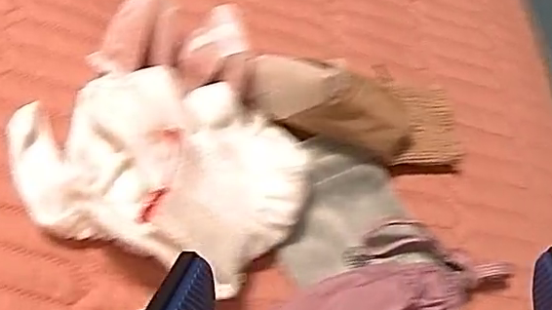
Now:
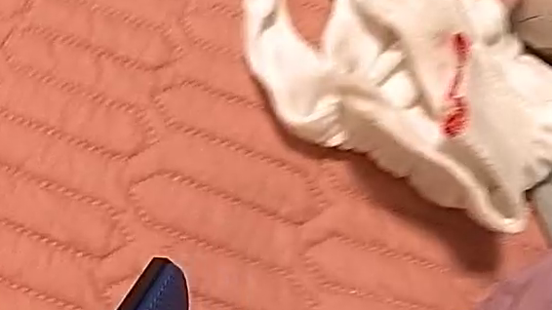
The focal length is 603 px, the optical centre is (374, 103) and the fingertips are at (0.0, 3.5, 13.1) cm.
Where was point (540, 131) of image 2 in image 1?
[265, 200]
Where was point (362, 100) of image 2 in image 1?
[85, 202]
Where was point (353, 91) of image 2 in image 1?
[80, 195]
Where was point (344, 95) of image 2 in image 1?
[78, 197]
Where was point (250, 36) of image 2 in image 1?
[13, 156]
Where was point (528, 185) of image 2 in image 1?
[259, 250]
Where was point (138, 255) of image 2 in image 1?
out of view
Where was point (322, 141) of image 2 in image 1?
[73, 236]
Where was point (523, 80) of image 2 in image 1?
[252, 155]
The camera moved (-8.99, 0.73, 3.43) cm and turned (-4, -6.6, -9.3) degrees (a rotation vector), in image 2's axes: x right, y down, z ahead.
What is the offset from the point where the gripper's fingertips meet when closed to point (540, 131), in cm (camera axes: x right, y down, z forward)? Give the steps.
Same point in image 1: (265, 200)
Lens distortion: small
Without the rotation = (265, 200) rotated by (4, 6.6, 9.3) degrees = (325, 143)
Shift in x = 325 - 540 = -215 px
Pixels from centre = 325 - 374 = -49 px
Depth = (focal length × move right - pixels from centre × move ahead) / shift = (603 × (-8.99) - (-49) × 3.43) / (-215) = (-5420.97 - (-168.07)) / (-215) = -5252.9 / (-215) = 24.4 cm
Right of the camera ≈ 6.9 cm
Down from the camera ≈ 1.1 cm
Offset = (right, down, depth) - fingertips = (6.9, 1.1, 24.4) - (0.0, 3.5, 13.1) = (6.9, -2.4, 11.3) cm
Between the fingers? no
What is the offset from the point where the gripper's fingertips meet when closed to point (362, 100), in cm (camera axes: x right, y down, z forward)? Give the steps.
Same point in image 1: (85, 202)
Lens distortion: too large to triangulate
Estimated depth ≈ 20.4 cm
Right of the camera = (x - centre x) × depth / focal length = (362 - 374) × 20.4 / 603 = -0.4 cm
Down from the camera = (y - centre y) × depth / focal length = (100 - 103) × 20.4 / 603 = -0.1 cm
Offset = (right, down, depth) - fingertips = (-0.4, -0.1, 20.4) - (0.0, 3.5, 13.1) = (-0.4, -3.6, 7.3) cm
Between the fingers? no
